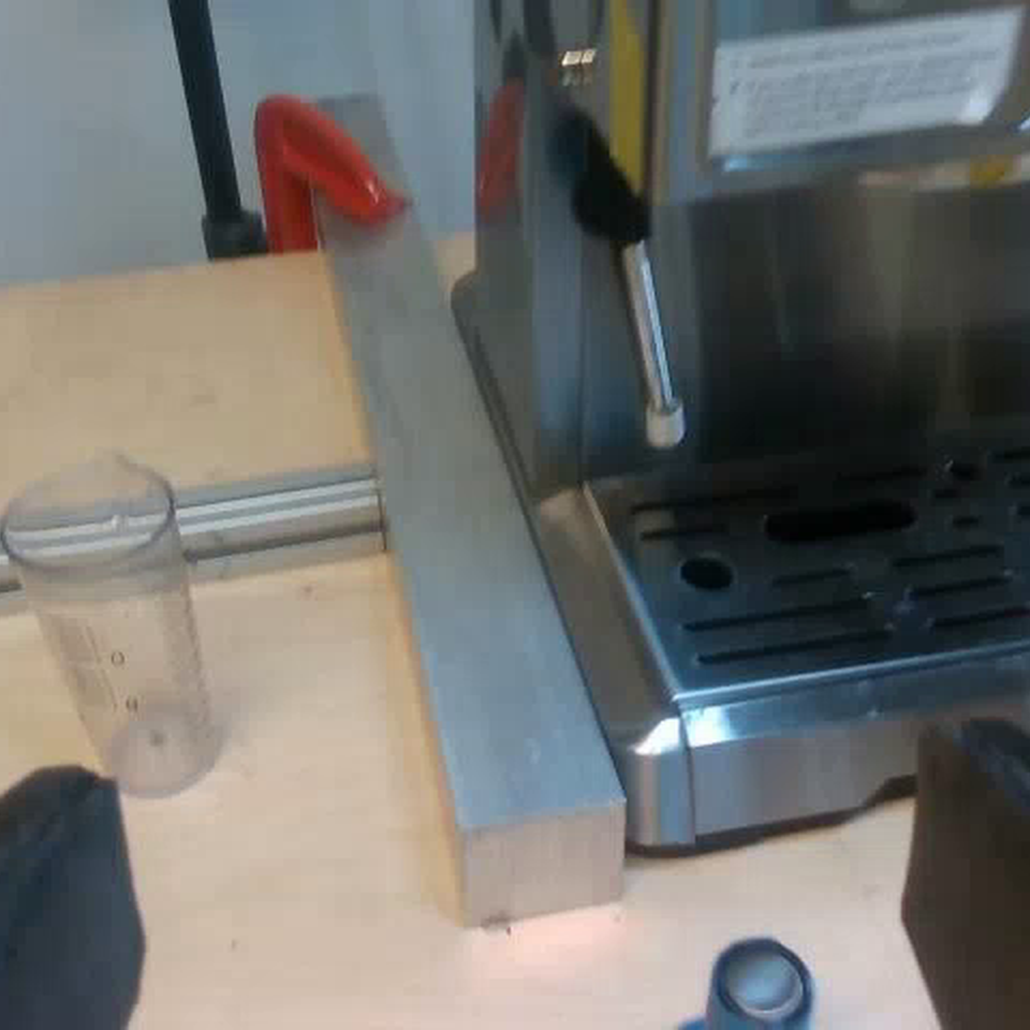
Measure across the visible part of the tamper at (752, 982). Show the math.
True size ≈ 2.4 cm
Edges: (709, 982), (812, 982)
Size in the image = 812 - 709 = 103 px
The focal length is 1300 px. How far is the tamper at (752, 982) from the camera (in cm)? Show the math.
Depth = focal length * true size / size in the image = 1300 * 2.4 / 103 = 30.3 cm
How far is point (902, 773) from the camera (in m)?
0.42
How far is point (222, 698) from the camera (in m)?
0.49
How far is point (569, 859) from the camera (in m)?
0.39
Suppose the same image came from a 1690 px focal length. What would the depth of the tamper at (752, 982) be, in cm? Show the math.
Depth = focal length * true size / size in the image = 1690 * 2.4 / 103 = 39.4 cm
